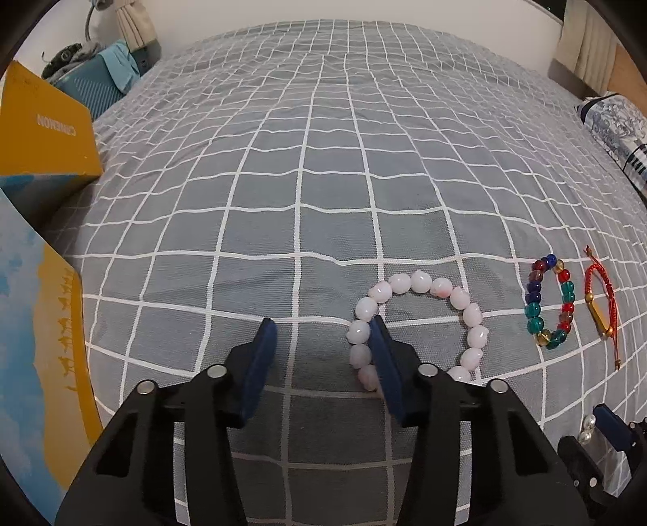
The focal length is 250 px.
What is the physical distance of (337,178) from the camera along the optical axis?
0.170 m

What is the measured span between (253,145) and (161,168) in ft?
0.343

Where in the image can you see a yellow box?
(45, 130)

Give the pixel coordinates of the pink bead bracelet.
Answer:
[421, 320]

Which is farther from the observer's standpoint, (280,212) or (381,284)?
(280,212)

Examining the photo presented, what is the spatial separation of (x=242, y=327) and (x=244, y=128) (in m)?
0.213

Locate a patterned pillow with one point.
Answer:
[615,134]

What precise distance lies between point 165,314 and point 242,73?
528mm

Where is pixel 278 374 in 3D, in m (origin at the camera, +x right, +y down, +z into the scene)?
(-0.020, 0.050, 0.106)

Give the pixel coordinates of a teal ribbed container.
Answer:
[93,91]

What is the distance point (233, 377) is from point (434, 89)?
19.32 inches

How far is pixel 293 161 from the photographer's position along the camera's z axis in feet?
0.597

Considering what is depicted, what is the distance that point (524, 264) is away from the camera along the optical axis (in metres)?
0.128

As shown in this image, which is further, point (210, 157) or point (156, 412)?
point (210, 157)

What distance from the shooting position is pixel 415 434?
0.091m

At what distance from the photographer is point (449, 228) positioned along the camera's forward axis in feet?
0.466

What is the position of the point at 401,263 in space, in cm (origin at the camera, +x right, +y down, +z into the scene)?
(4.4, -0.1, 13.3)

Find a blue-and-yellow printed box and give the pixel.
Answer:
(45,344)

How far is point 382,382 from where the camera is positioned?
0.086 m

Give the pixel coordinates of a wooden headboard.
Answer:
[627,73]

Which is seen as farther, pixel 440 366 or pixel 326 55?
pixel 326 55

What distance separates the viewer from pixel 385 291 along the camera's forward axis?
123 mm

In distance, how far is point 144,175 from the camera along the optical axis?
0.663ft
